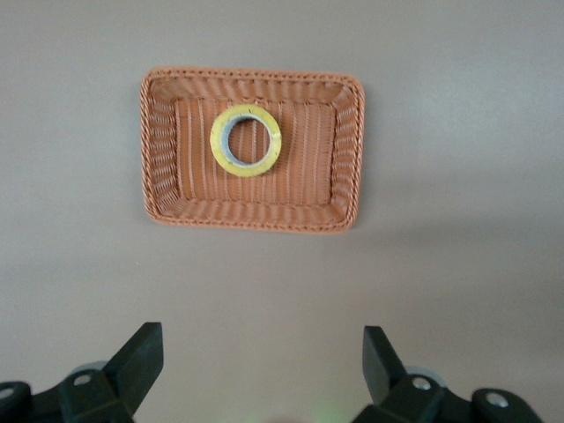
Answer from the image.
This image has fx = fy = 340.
How far off is the brown basket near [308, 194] from whoever took this picture? [centimetres]
59.9 cm.

How far off is the tape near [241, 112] from whoever took this picture? [centimetres]
52.6 cm.

Could you tell me the side and height adjustment to line the gripper up with the brown basket? [centimetres]
Right by 5.2 cm and up by 6.0 cm.

Which way in the onboard image, up or down, gets the tool pointing at the tape?
Up.

Sideways distance, fingertips to the tape? [centimetres]
Left by 5.7 cm.

